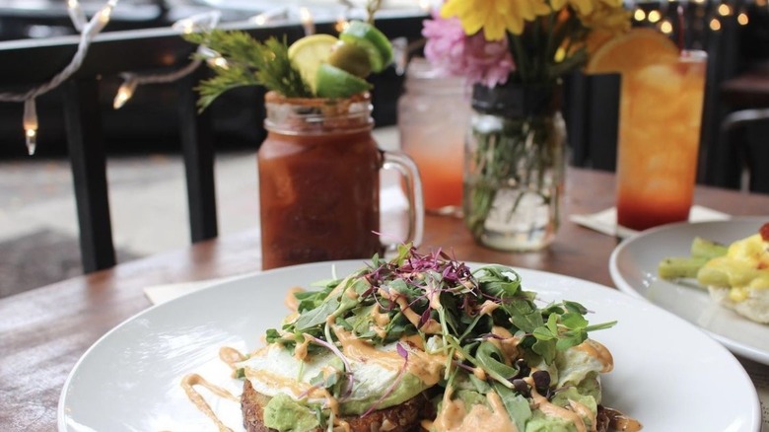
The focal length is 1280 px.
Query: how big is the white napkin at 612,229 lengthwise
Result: about 138 mm
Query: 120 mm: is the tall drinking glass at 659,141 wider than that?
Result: no
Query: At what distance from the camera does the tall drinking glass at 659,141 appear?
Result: about 1071 mm
